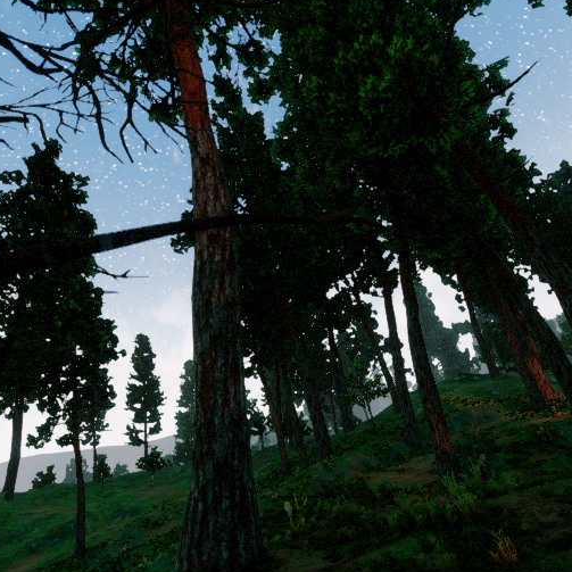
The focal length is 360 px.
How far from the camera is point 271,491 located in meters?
15.3

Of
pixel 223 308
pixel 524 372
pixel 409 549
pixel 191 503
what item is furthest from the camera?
pixel 524 372

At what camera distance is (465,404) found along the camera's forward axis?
31122 mm

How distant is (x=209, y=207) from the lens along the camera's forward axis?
8999 mm

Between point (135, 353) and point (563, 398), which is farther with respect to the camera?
point (135, 353)

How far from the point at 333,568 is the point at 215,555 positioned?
1.89 metres

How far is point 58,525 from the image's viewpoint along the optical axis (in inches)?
1397

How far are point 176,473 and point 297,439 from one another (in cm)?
2757

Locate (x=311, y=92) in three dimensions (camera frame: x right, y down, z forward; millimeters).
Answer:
(801, -6326, 12131)

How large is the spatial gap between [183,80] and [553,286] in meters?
11.7

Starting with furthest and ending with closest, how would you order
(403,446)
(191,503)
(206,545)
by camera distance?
(403,446) → (191,503) → (206,545)

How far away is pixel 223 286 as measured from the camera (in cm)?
820

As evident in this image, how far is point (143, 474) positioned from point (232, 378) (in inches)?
2535

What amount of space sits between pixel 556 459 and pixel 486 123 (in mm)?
37432

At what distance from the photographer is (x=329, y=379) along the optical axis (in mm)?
75367

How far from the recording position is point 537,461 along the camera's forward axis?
42.7 ft

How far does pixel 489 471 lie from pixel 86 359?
34.1m

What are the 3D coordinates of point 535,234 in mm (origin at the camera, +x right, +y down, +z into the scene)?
(6517, -1323, 9687)

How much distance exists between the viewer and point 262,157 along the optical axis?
40.9 metres

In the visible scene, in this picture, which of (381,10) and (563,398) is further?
(563,398)

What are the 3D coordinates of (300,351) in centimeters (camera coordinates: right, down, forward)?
(123, 575, 3133)

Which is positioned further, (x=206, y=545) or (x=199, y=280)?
(x=199, y=280)

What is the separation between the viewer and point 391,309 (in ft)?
83.7
